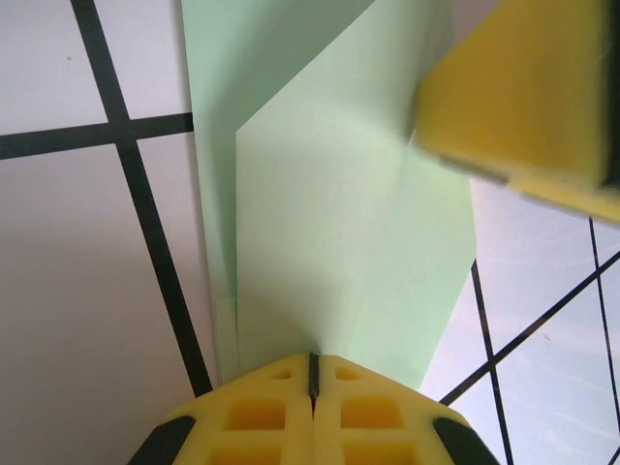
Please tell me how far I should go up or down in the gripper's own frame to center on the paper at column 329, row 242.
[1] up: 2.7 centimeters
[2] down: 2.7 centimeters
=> [1]
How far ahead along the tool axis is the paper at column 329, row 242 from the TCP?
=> 1.8 centimeters
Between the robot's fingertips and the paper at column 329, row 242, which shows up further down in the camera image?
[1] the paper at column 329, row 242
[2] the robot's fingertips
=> [2]
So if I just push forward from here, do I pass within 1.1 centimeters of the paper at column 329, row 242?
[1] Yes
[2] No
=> [2]
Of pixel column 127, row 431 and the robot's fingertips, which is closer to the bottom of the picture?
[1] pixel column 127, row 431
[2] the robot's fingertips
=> [1]
